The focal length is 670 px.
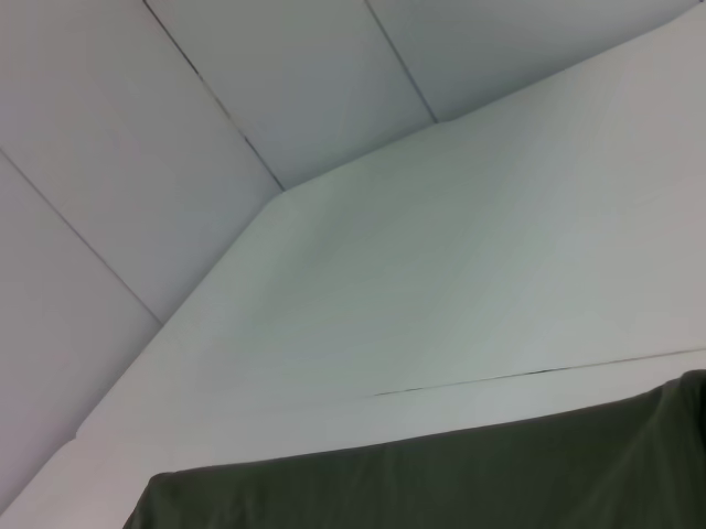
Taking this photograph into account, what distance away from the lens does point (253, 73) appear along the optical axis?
118.9cm

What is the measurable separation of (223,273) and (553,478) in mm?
812

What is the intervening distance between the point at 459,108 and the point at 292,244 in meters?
0.34

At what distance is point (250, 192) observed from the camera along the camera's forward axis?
1.30 m

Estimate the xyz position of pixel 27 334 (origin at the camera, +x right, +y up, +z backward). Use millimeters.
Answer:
(-456, -92, -927)

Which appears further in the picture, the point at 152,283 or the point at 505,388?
the point at 152,283

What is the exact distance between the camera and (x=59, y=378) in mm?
951

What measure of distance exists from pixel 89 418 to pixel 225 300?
24.3 centimetres

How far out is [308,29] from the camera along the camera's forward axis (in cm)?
108.7

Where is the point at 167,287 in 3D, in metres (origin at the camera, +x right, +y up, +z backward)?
(-0.318, -0.032, -1.112)

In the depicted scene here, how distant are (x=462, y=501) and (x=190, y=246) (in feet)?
2.81

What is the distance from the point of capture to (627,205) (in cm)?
57.1

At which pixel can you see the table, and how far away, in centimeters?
(441, 277), 65.9 centimeters

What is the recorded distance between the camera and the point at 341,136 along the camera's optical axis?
119.2 cm

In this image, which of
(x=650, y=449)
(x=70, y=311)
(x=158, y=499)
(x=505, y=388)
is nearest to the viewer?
(x=650, y=449)

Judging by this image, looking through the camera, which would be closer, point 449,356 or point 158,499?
point 449,356

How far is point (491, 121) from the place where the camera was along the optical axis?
93.8 cm

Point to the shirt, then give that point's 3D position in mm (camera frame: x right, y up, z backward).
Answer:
[441, 485], at (52, -138, -425)

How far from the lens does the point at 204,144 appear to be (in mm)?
1230
